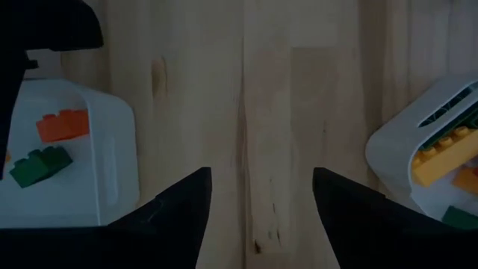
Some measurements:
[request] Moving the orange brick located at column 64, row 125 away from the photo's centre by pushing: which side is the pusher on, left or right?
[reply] right
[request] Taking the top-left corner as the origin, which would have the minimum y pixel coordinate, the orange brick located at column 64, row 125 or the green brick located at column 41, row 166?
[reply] the orange brick
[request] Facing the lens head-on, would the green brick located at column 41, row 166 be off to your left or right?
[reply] right
